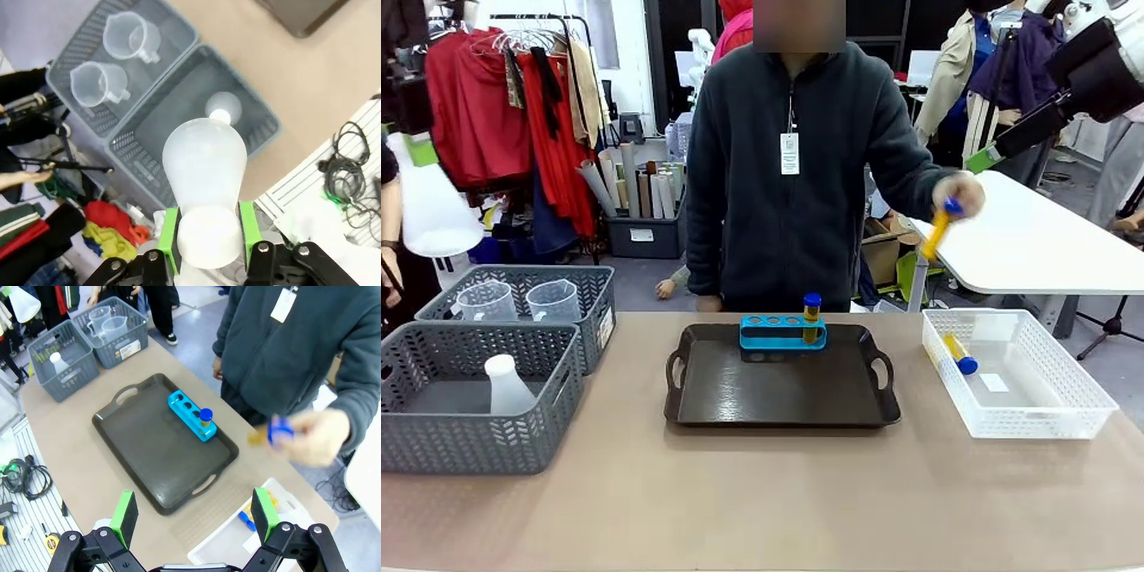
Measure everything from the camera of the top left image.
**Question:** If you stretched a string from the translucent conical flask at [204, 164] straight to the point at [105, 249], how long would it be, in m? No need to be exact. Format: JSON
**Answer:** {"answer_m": 1.72}

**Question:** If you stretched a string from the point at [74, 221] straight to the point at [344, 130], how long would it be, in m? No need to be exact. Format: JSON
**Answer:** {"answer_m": 1.51}

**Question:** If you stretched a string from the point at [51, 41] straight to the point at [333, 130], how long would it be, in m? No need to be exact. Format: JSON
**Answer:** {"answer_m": 1.88}

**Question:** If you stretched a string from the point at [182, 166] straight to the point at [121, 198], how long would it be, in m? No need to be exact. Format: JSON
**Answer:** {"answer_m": 1.66}

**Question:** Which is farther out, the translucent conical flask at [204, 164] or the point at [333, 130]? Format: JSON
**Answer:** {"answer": "point at [333, 130]"}

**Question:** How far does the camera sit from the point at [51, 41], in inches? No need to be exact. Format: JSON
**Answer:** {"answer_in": 62}

